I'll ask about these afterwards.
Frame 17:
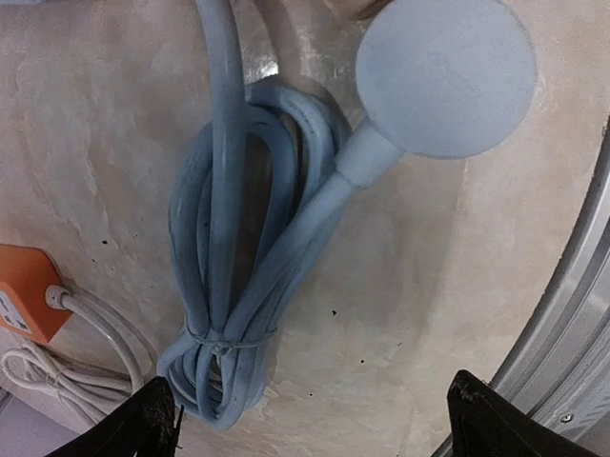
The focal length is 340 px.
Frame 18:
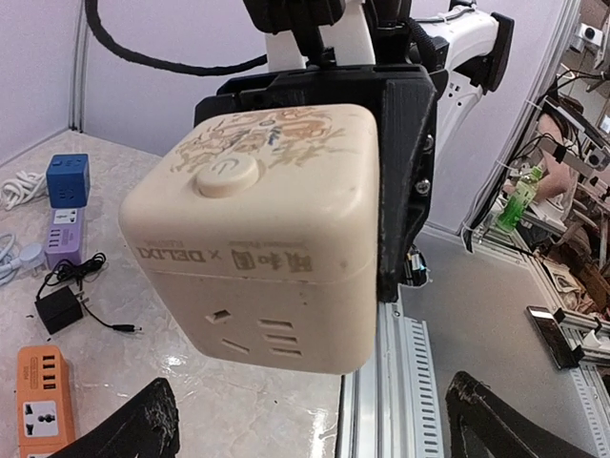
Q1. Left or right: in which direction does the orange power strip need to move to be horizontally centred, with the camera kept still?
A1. right

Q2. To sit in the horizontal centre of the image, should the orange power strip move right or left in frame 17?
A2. right

